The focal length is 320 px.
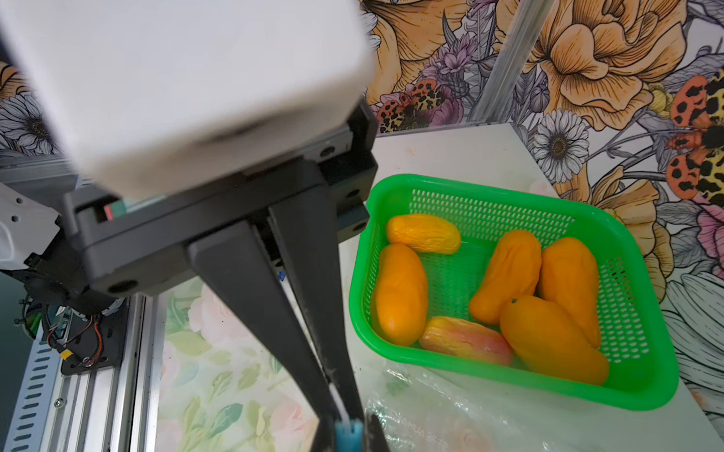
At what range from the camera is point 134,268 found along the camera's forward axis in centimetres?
9.0

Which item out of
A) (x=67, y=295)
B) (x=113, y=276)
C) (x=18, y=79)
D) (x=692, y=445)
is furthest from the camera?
(x=18, y=79)

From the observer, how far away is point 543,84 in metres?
0.626

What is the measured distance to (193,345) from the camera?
1.382ft

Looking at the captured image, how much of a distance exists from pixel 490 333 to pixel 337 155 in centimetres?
37.2

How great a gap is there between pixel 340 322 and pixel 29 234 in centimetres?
38.1

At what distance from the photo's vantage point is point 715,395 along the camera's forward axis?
429 millimetres

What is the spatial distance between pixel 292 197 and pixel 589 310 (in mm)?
485

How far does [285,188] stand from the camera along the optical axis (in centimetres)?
10.1

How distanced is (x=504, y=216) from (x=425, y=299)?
0.190 metres

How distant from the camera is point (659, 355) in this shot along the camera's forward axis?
0.375 m

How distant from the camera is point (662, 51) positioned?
1.456ft

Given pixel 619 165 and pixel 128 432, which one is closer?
pixel 128 432

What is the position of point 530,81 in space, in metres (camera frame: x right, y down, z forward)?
(0.324, -0.260, 0.656)

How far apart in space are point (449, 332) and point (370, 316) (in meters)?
0.103

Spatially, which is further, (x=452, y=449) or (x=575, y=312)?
(x=575, y=312)

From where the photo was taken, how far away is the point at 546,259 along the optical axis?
482 millimetres

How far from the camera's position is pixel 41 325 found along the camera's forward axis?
16.23 inches

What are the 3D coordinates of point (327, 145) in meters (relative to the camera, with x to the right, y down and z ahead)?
(-0.013, -0.027, 0.117)

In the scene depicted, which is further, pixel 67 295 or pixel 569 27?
pixel 569 27

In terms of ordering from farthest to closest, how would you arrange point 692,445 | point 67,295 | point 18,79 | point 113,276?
point 18,79, point 692,445, point 67,295, point 113,276

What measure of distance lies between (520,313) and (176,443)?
440mm

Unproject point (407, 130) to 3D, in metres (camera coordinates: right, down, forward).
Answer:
(0.103, -0.201, 0.758)
